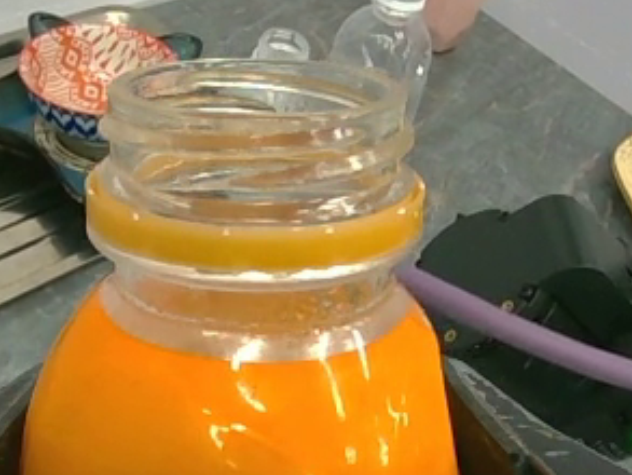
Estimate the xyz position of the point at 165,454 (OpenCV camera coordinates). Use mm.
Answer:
(-16, 23, 89)

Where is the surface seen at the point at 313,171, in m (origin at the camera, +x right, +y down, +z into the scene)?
(0.000, -0.007, 0.095)

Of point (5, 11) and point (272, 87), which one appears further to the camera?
point (5, 11)

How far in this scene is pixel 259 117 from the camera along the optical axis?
9.6cm

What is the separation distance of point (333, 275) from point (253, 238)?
0.01 m

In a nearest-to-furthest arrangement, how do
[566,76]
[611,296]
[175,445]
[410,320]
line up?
[175,445]
[410,320]
[611,296]
[566,76]

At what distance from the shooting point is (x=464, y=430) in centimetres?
11.7

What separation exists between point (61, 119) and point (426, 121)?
328mm

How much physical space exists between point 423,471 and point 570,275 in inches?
7.17

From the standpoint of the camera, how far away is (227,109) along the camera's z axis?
9.9cm

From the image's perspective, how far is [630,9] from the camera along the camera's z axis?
85.1 centimetres

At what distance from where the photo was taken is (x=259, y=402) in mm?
91

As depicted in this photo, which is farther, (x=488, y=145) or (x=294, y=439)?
(x=488, y=145)

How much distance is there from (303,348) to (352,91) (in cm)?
3.2

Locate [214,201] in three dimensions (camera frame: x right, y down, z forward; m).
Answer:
(-0.011, -0.004, 0.092)

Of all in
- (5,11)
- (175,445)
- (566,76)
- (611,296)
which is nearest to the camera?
(175,445)

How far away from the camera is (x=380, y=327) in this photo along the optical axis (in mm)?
103

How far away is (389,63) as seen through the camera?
515 millimetres

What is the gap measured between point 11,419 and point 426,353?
5.5cm

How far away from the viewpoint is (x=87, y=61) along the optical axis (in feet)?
2.15

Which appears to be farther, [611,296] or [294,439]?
[611,296]

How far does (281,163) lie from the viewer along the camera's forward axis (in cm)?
9.4
